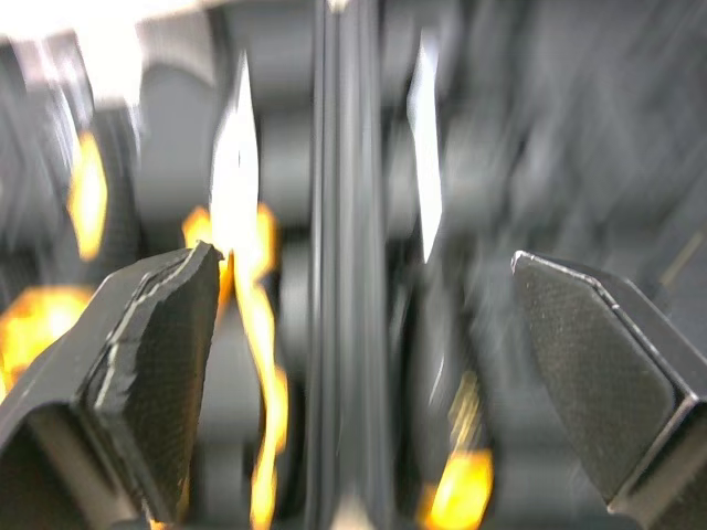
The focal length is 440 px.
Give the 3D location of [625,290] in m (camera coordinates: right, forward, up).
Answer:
(0.043, 0.068, -0.004)

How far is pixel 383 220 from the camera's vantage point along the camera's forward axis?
14.8cm

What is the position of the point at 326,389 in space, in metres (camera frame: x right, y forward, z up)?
(-0.008, 0.135, -0.039)

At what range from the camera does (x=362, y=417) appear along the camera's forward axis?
13.1cm

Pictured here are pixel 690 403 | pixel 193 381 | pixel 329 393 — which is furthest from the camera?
pixel 329 393

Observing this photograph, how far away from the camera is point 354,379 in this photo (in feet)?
0.442

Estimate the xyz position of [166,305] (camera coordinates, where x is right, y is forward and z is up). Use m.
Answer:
(-0.029, 0.066, -0.006)

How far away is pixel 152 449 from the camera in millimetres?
61

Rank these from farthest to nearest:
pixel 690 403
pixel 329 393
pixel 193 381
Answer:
pixel 329 393
pixel 193 381
pixel 690 403

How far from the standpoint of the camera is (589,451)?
0.236 ft

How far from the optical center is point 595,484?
6.9 centimetres

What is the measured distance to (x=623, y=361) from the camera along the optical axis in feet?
0.212

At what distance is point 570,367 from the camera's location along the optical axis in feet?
0.254

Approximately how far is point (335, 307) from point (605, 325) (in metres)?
0.087

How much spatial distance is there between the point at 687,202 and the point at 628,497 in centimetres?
12.6

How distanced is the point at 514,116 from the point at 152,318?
150 mm

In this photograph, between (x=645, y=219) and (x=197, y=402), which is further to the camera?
(x=645, y=219)

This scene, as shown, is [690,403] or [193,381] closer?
[690,403]

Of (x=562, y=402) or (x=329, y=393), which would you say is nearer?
(x=562, y=402)

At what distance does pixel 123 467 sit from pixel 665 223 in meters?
0.170

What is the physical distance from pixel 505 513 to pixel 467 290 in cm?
6.5

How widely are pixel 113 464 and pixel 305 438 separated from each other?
3.22 inches

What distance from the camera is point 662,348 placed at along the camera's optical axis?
60 mm
